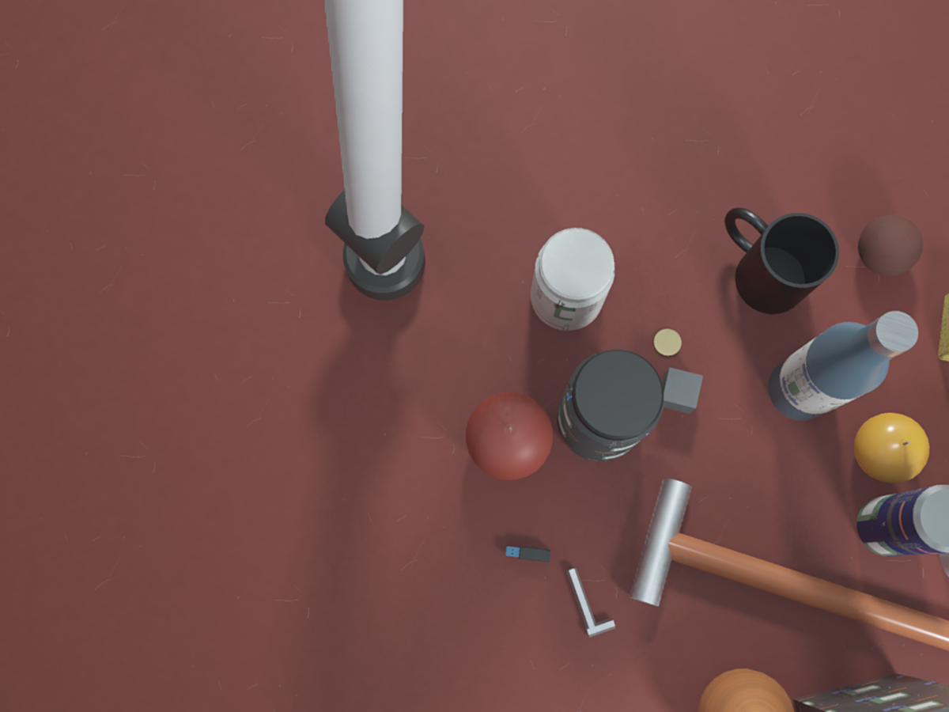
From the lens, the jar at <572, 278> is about 0.880m away.
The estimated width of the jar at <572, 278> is 0.066m.
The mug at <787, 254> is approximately 0.087m in width.
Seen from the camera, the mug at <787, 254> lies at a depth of 0.993m.
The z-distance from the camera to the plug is 0.927m.
